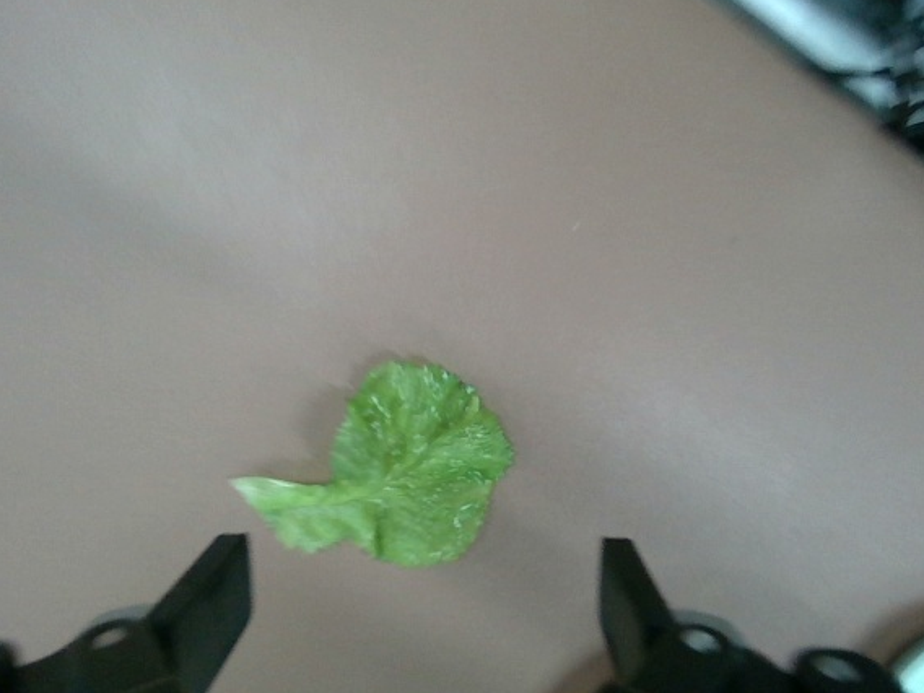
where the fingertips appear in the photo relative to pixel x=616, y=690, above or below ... Above.
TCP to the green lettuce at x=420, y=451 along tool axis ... 8.9 in.
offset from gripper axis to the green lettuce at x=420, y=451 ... 0.7 in left, 1.1 in down.
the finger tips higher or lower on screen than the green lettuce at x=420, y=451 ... Lower.
